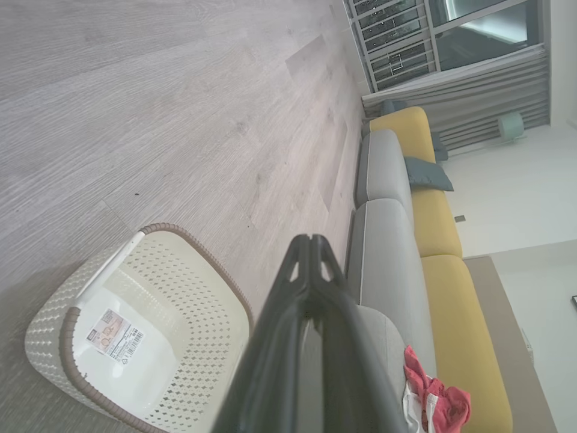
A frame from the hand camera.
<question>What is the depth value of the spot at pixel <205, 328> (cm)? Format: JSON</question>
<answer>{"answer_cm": 59.3}</answer>
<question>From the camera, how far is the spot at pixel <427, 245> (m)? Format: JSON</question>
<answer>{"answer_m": 2.256}</answer>
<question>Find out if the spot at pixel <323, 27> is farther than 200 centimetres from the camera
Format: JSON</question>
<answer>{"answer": true}</answer>
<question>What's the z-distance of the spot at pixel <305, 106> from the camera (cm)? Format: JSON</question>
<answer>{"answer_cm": 164.0}</answer>
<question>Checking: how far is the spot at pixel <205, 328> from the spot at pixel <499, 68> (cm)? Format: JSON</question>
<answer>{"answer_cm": 448.4}</answer>
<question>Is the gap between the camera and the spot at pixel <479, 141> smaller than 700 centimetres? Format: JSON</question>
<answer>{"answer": true}</answer>
